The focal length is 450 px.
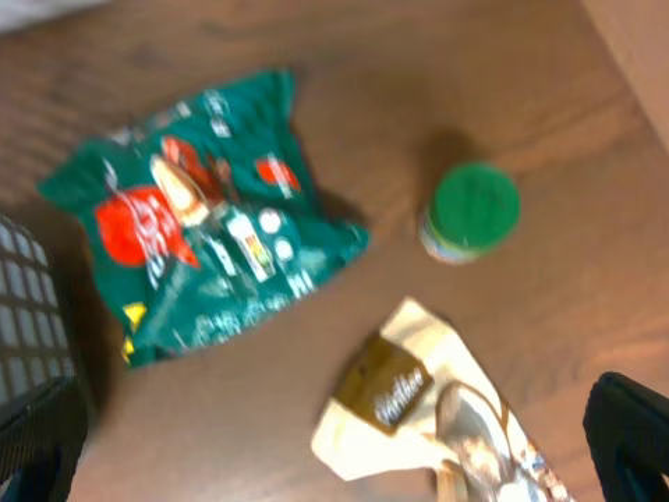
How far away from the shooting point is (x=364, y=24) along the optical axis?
47.2 centimetres

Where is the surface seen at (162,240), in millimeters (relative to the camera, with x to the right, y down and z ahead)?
(-137, -8, 362)

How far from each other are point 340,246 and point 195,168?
126mm

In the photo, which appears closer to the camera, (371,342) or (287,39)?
(371,342)

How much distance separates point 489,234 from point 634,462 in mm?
272

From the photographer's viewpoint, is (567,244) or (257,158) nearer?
(257,158)

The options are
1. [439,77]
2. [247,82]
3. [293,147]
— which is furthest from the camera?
[439,77]

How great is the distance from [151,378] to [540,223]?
0.386 m

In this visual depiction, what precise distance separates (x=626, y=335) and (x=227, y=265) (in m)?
0.360

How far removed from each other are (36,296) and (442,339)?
325 millimetres

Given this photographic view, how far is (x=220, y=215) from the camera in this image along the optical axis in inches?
13.14

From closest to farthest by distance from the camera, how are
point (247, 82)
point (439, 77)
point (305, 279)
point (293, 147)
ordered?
1. point (305, 279)
2. point (247, 82)
3. point (293, 147)
4. point (439, 77)

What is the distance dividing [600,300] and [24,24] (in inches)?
25.30

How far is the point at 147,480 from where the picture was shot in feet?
1.264

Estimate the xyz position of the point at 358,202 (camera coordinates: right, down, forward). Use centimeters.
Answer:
(2.4, -4.6, 43.3)

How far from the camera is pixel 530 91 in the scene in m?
0.456

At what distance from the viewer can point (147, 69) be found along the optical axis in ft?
1.519

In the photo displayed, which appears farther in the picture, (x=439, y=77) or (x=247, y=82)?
(x=439, y=77)

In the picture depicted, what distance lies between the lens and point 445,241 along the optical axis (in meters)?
0.354

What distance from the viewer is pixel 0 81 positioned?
18.18 inches

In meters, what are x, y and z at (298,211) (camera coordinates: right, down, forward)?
(-0.029, -0.033, 0.378)

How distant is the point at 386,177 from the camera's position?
438mm

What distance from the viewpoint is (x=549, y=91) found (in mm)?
456
